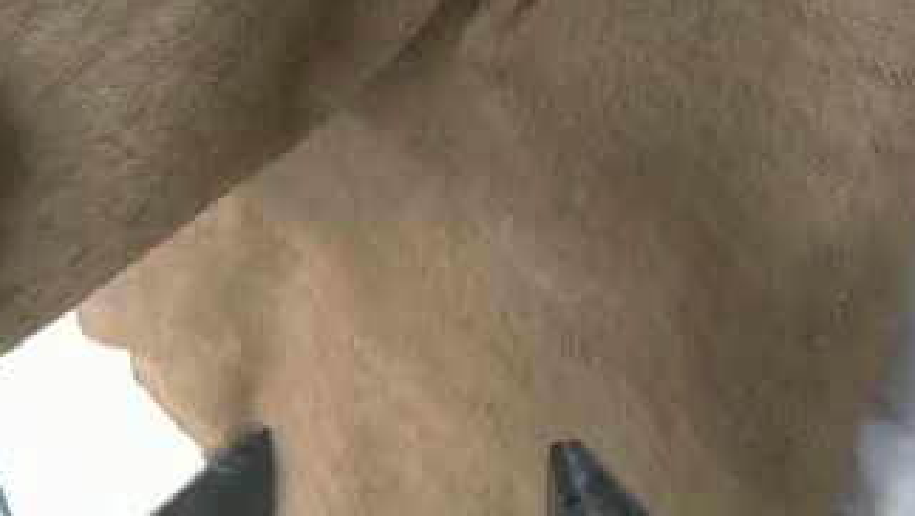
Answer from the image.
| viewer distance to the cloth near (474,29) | 203 mm. |
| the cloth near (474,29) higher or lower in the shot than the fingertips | Higher. |
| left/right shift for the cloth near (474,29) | Right: 10 mm. |
